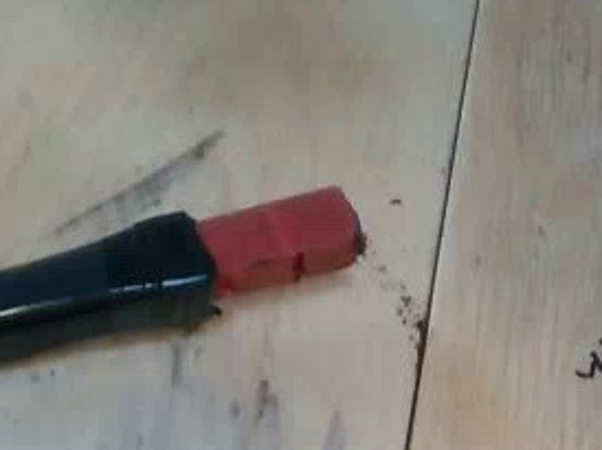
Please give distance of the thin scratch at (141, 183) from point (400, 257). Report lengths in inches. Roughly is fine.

3in

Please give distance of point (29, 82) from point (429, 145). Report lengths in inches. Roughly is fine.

5in

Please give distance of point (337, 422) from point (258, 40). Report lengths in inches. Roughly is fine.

6in

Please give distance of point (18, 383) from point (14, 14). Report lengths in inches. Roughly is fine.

6in

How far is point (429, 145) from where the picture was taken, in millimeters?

446mm

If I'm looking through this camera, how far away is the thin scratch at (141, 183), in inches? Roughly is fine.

16in

